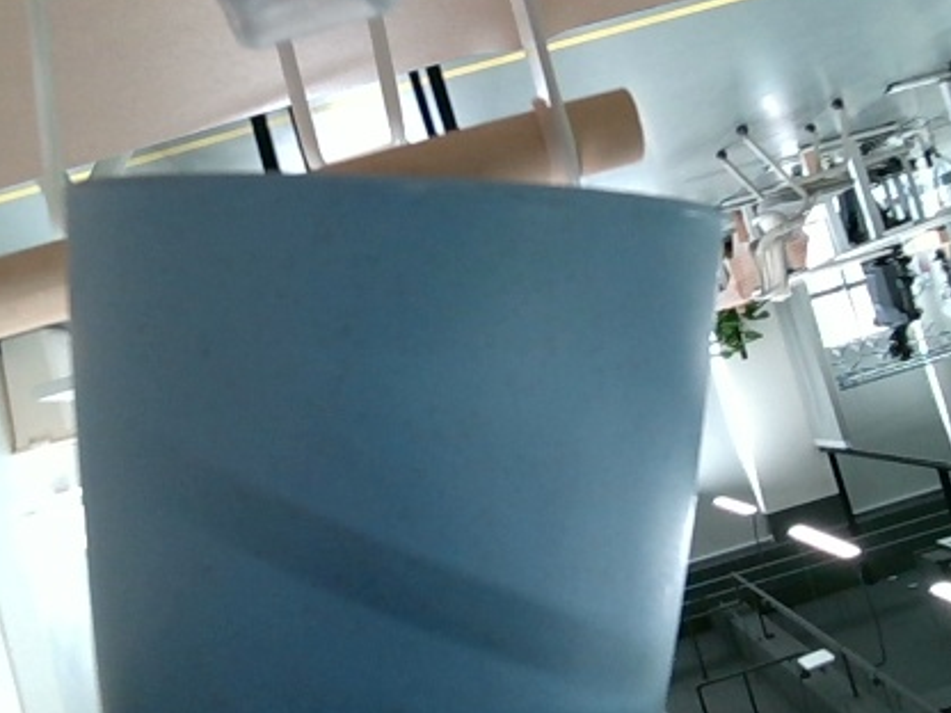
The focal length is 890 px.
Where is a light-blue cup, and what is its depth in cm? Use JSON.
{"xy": [392, 412], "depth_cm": 8.3}
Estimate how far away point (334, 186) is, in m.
0.08
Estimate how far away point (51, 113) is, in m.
0.44
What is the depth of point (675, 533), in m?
0.10
